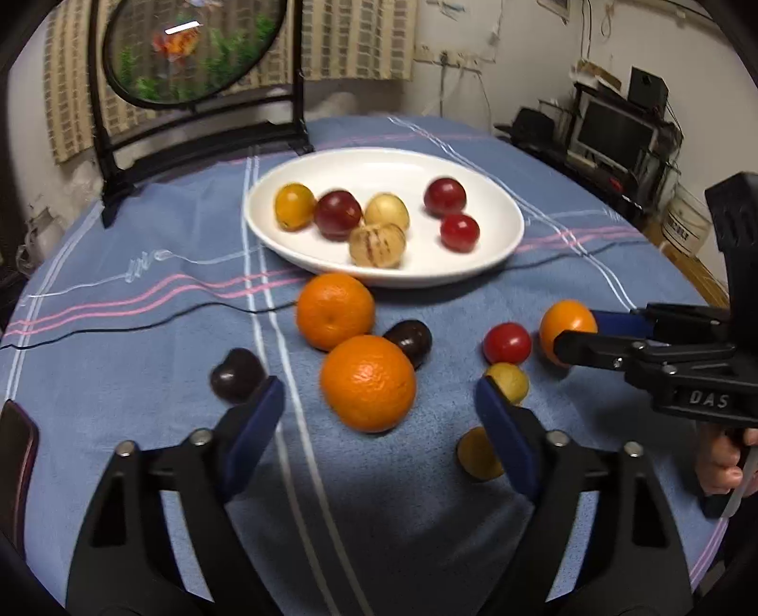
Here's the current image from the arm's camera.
lens-to-black stand @ [212, 144] distance:
353 mm
the white oval plate depth value:
326 mm
the orange-yellow fruit @ [367, 375] real width:
39 mm
real distance the white oval plate @ [367, 172] to the black stand @ [212, 144]:
265 mm
